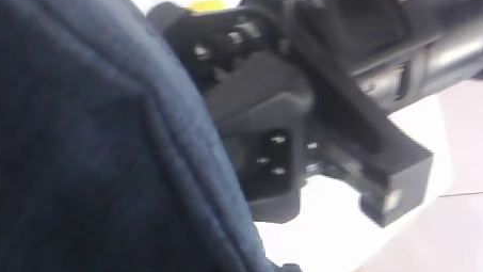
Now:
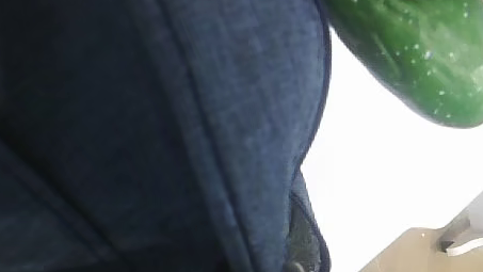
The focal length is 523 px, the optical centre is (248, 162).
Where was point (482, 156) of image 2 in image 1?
[364, 226]
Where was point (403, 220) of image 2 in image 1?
out of view
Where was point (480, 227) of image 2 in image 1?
out of view
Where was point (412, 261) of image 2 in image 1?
out of view
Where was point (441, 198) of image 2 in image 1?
[324, 265]
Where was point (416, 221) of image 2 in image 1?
out of view
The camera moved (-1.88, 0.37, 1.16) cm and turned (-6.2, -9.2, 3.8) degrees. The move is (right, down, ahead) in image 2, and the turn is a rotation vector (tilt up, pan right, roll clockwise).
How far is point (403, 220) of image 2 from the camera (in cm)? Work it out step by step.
Same point in image 1: out of view, so can't triangulate
Depth ~ 45.2 cm
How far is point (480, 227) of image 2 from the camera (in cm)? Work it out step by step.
Same point in image 1: out of view, so can't triangulate
Depth ~ 178.1 cm
